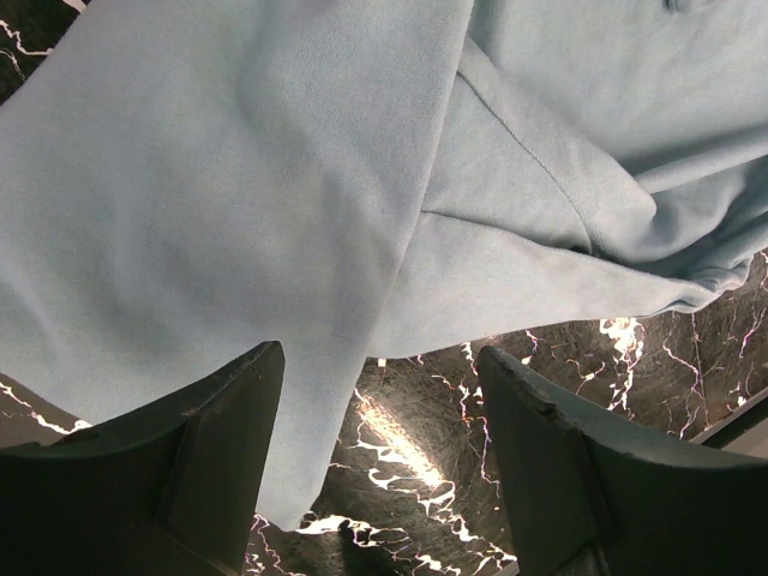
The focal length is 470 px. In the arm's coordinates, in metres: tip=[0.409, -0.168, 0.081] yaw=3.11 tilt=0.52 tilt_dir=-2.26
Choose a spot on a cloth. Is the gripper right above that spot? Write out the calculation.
Cloth: at (342, 180)
Going straight down, the gripper lands at: (354, 310)
Error right in the image ≈ -0.004 m
Error up in the image ≈ 0.048 m
Image right, in the arm's axes = (cos(yaw), sin(yaw)) = (cos(3.11), sin(3.11)) = (-1.000, 0.032)
Image up, in the arm's axes = (-sin(yaw), cos(yaw)) = (-0.032, -1.000)
Move = error right × image right + error up × image up = -0.004 × (-1.000, 0.032) + 0.048 × (-0.032, -1.000) = (0.002, -0.048) m
Target = tip + move = (0.409, -0.168) + (0.002, -0.048) = (0.411, -0.216) m
Length of the move = √(0.002² + (-0.048)²) = 0.048 m
Lined up (within 0.02 m)? 0.048 ≥ 0.02, so no
